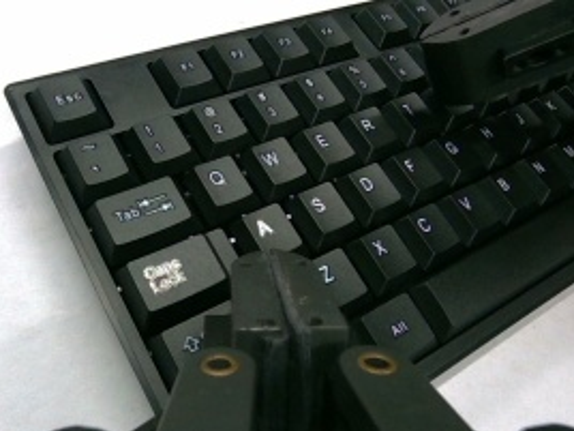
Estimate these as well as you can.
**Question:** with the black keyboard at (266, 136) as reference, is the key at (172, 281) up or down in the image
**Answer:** down

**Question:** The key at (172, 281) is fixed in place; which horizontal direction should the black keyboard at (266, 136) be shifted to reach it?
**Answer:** left

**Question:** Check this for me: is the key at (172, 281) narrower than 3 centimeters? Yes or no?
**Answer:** yes

